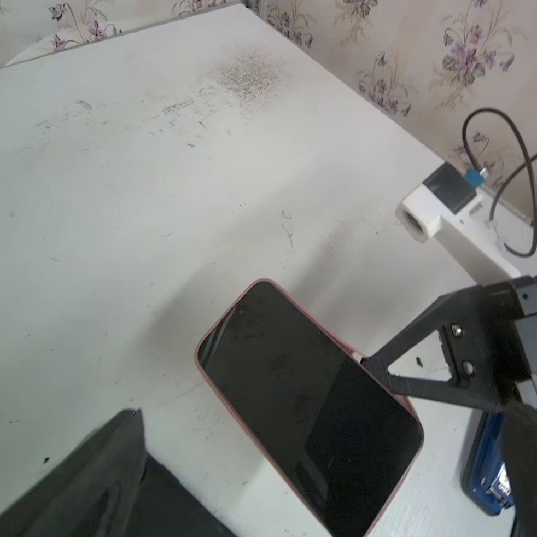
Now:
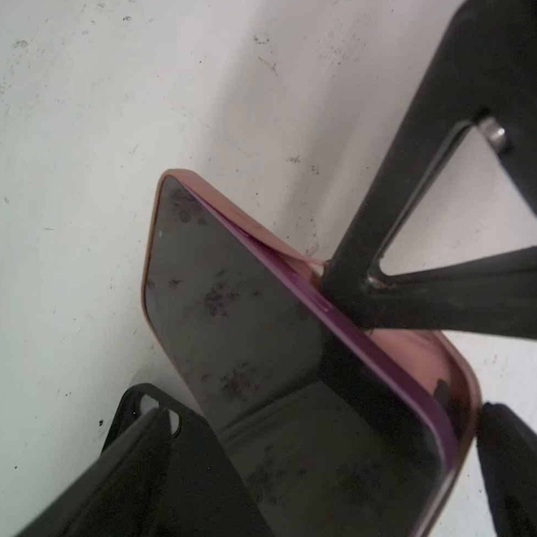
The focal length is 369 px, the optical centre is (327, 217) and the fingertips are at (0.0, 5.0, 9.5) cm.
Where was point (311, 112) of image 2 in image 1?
[306, 274]
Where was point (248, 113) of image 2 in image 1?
[265, 254]
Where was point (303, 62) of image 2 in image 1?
[308, 242]
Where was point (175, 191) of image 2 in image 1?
[264, 291]
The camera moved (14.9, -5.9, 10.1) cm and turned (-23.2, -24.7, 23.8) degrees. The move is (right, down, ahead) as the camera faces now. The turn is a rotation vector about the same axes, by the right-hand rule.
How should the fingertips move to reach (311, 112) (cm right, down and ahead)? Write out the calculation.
Same point in image 1: (306, 274)
Lens distortion: small
Without the rotation = (306, 274) rotated by (23.2, 24.7, -23.8) degrees = (465, 90)
Shift in x = 465 − 311 = 154 px
Pixels from centre = 465 − 327 = 138 px
Depth = (focal length × move right − pixels from centre × move ahead) ÷ shift = (369 × 14.9 − 138 × 10.1) ÷ 154 = (5498.1 − 1393.8) ÷ 154 = 4104.3 ÷ 154 = 26.7 cm
Right of the camera ≈ -1.1 cm
Down from the camera ≈ -7.1 cm
Offset = (right, down, depth) − fingertips = (-1.1, -7.1, 26.7) − (0.0, 5.0, 9.5) = (-1.1, -12.1, 17.2) cm
Between the fingers? no
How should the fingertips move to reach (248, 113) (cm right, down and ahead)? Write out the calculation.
Same point in image 1: (265, 254)
Lens distortion: small
Without the rotation = (265, 254) rotated by (23.2, 24.7, -23.8) degrees = (414, 91)
Shift in x = 414 − 248 = 166 px
Pixels from centre = 414 − 327 = 87 px
Depth = (focal length × move right − pixels from centre × move ahead) ÷ shift = (369 × 14.9 − 87 × 10.1) ÷ 166 = (5498.1 − 878.7) ÷ 166 = 4619.4 ÷ 166 = 27.8 cm
Right of the camera ≈ -6.0 cm
Down from the camera ≈ -7.4 cm
Offset = (right, down, depth) − fingertips = (-6.0, -7.4, 27.8) − (0.0, 5.0, 9.5) = (-6.0, -12.4, 18.3) cm
Between the fingers? no
